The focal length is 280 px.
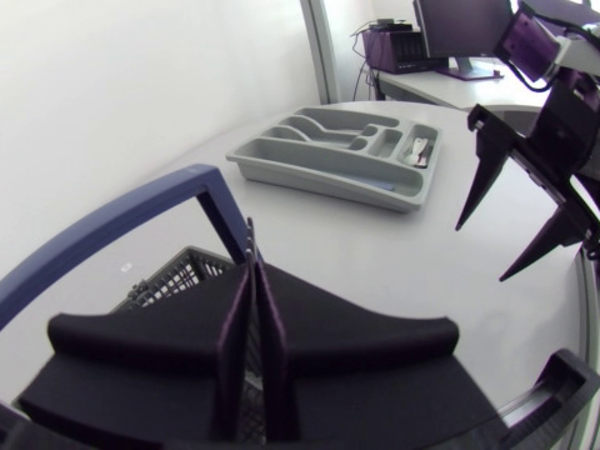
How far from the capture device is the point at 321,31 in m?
0.72

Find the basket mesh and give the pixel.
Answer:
(173, 278)

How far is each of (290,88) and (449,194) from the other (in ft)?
2.79

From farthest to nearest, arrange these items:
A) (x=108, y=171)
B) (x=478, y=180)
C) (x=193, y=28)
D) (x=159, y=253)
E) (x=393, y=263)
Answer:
(x=193, y=28), (x=108, y=171), (x=159, y=253), (x=393, y=263), (x=478, y=180)

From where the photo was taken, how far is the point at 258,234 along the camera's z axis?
0.41 meters

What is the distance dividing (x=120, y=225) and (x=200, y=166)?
48mm

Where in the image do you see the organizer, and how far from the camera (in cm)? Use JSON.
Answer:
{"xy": [348, 156], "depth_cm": 46.4}

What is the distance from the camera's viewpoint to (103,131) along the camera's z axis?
20.04 inches

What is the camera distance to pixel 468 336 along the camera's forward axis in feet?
0.77

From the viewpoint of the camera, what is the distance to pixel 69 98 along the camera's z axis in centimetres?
41.3

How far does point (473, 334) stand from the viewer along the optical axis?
234 mm

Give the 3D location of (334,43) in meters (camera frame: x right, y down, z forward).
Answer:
(0.214, -0.931, 1.251)

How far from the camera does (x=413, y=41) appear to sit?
999 mm

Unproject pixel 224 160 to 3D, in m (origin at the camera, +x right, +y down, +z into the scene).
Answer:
(-0.174, -0.149, 0.628)

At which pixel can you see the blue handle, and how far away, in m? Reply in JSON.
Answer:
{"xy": [91, 250], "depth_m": 0.082}

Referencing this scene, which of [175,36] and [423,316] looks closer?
[423,316]

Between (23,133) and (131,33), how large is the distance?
1.168 ft

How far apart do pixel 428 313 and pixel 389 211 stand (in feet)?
0.56

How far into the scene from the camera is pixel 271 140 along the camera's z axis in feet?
1.75
